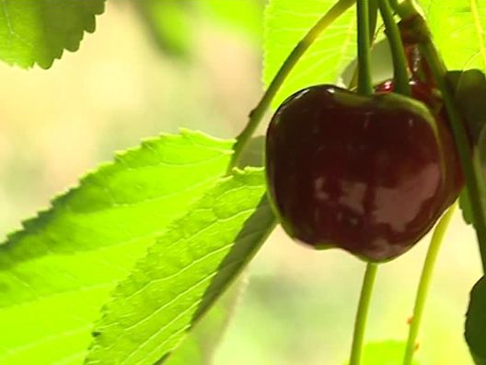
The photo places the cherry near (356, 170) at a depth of 22 cm.
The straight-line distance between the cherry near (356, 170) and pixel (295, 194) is 1 cm.
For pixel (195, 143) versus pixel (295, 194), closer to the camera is pixel (295, 194).
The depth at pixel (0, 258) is 26 cm.
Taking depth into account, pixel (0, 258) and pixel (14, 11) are 4 cm apart.
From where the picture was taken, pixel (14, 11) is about 23 cm away.
